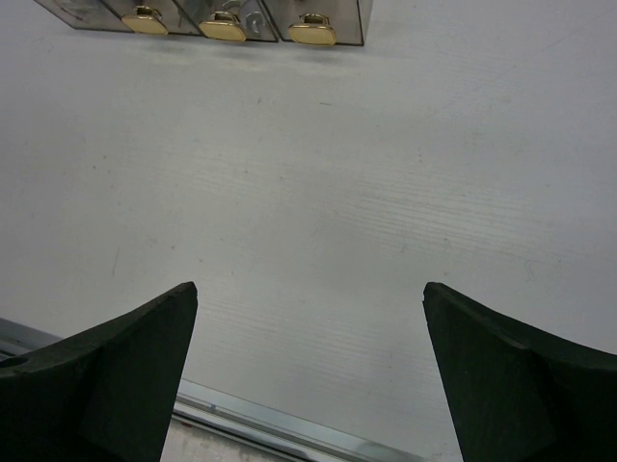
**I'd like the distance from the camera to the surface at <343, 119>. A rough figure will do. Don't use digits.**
Thirty-three centimetres

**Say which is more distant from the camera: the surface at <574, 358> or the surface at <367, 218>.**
The surface at <367, 218>

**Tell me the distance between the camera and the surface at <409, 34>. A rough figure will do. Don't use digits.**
Thirty-three centimetres

